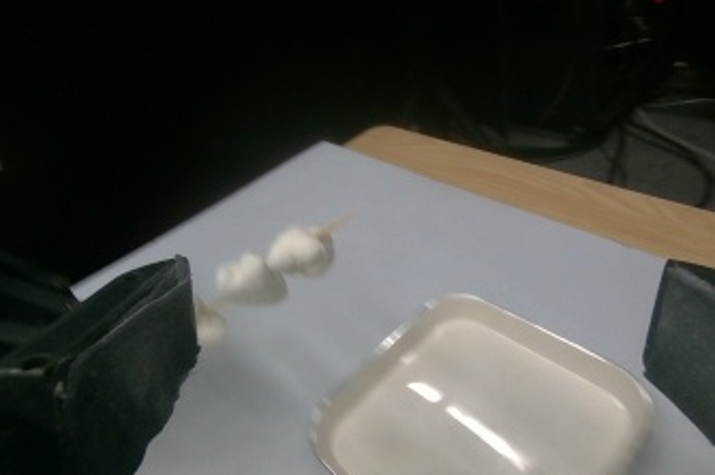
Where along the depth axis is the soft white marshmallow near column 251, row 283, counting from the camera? About 0.183 meters.
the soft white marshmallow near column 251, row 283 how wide About 0.025 meters.
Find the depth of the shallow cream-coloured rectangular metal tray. About 0.276 meters.
